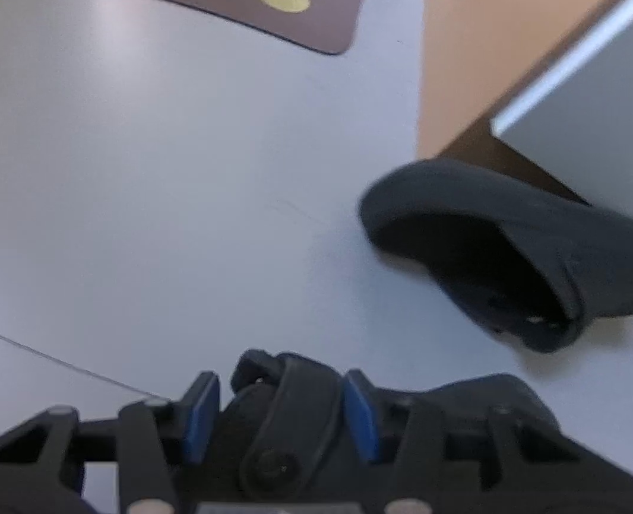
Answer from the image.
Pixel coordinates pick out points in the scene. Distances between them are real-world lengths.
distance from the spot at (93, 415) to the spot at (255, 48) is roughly 30.6 centimetres
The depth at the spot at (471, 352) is 31.3 centimetres.
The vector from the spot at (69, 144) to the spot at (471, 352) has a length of 32.4 centimetres.
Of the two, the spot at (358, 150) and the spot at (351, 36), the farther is the spot at (351, 36).
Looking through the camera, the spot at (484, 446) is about 7.9 centimetres away.
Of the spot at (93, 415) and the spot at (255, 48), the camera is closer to the spot at (93, 415).
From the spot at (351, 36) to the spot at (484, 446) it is 40.9 centimetres.
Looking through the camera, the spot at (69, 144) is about 25.1 centimetres away.
